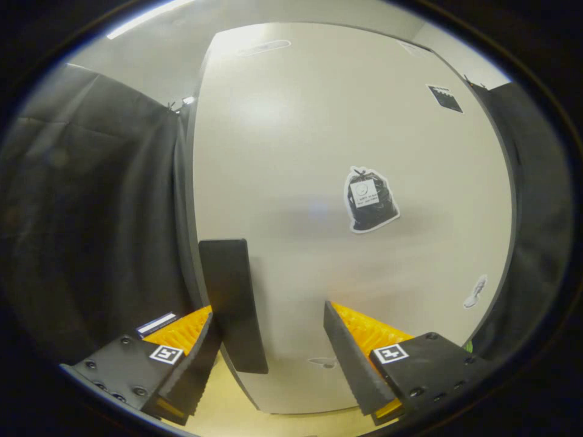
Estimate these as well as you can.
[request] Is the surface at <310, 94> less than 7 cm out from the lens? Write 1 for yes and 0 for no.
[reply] 0
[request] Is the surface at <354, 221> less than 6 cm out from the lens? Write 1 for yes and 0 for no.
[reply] 0
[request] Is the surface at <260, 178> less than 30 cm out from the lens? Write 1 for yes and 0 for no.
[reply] 1
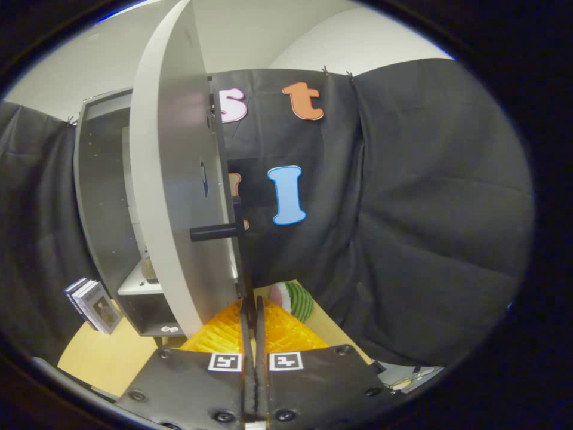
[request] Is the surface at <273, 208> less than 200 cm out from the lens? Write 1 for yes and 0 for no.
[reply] 1
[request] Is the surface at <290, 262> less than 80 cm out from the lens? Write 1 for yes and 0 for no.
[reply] 0
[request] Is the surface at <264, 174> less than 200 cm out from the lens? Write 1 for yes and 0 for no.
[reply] 1
